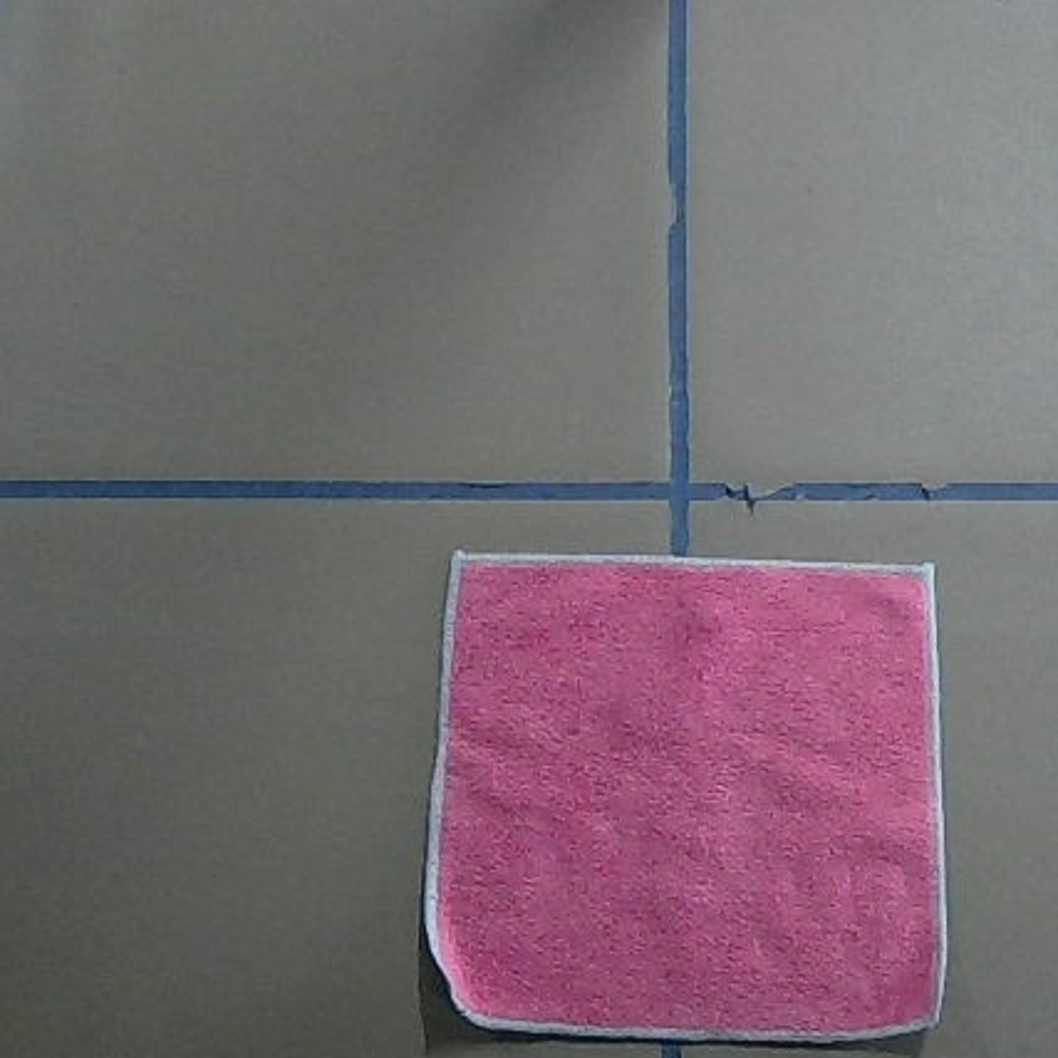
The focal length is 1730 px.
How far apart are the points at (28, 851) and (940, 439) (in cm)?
49.8
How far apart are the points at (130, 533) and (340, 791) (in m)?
0.182
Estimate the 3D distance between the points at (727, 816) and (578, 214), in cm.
35.9
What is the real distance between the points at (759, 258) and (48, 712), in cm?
44.0
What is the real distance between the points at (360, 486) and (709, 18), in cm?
35.6
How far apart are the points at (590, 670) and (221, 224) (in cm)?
33.6
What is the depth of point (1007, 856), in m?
0.828
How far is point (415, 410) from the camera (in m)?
0.913
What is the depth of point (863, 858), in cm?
82.7
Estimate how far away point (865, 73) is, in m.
0.988
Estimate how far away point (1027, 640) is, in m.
0.866
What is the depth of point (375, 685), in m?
0.861
